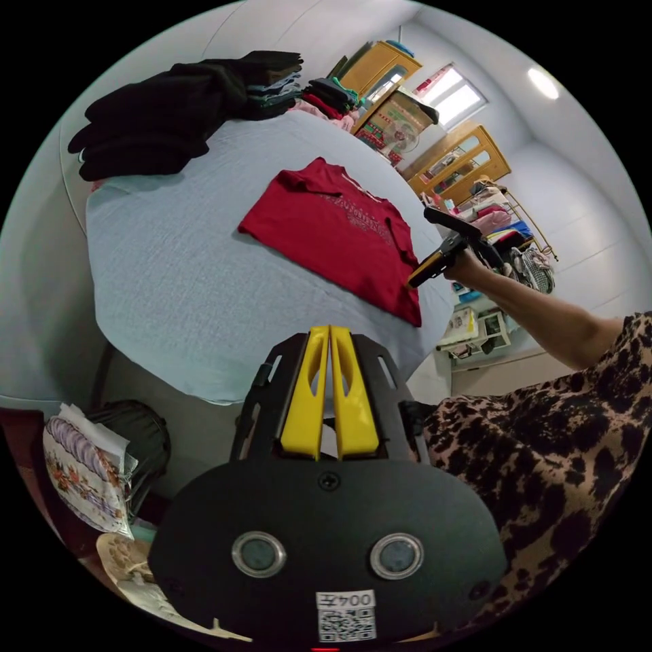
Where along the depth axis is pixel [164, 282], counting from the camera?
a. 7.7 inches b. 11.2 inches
a.
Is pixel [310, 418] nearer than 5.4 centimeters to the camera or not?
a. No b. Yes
a.
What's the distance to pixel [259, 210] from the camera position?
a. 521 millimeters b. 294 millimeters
b.
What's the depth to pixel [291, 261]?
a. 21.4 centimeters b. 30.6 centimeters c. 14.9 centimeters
b.
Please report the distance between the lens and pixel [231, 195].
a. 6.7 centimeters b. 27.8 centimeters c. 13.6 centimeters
b.
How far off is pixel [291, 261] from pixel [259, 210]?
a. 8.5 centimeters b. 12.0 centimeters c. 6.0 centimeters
b.
